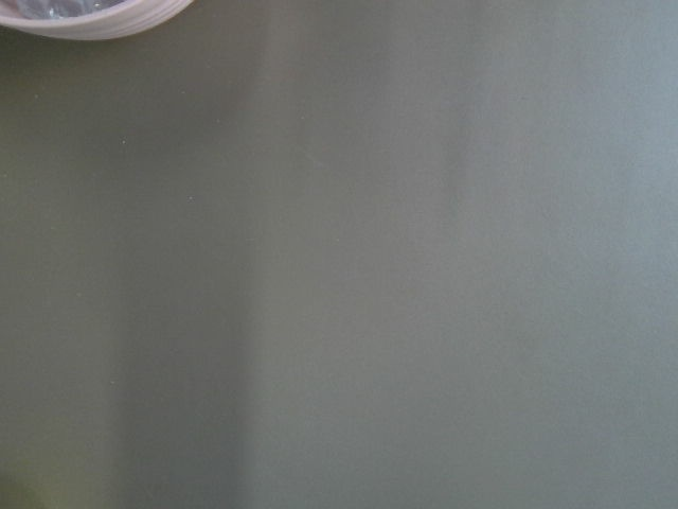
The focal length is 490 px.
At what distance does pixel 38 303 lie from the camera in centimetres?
33.0

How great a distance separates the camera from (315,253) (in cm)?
32.9

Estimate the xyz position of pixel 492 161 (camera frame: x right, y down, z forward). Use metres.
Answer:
(0.101, -0.061, 0.326)

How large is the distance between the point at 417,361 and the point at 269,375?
0.334ft

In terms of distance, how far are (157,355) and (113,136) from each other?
149mm

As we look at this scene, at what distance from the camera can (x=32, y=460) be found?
0.336 m

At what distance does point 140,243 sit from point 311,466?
0.192 m

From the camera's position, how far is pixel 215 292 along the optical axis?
330mm

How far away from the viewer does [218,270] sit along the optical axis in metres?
0.329

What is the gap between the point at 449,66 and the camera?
0.322 m

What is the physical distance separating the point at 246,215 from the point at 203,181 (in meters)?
0.036

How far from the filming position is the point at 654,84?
1.062 feet

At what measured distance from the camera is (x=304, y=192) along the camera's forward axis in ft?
1.072

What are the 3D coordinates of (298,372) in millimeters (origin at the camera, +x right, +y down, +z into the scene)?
(-29, 82, 334)

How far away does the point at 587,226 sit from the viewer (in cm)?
32.9

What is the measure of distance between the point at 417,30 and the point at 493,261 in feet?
0.526

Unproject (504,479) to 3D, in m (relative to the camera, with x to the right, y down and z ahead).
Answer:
(0.114, 0.158, 0.340)

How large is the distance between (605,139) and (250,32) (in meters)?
0.245
